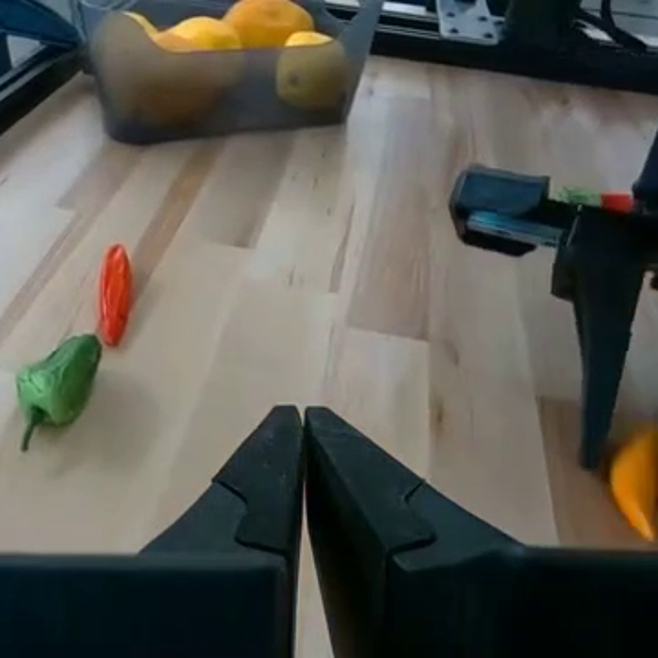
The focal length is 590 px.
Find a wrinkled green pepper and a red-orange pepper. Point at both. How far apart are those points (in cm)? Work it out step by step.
Wrinkled green pepper: pixel (55, 381), depth ≈ 20.7 cm
Red-orange pepper: pixel (116, 264), depth ≈ 27.4 cm
Offset in the image plane ≈ 4.9 cm
Depth offset = 27.4 − 20.7 = 6.7 cm
Straight-line distance = √(offset in the image plane² + depth offset²) = √(4.9² + 6.7²) = 8.3 cm
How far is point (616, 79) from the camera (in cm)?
51.1
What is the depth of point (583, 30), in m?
0.517
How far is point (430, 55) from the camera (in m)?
0.530
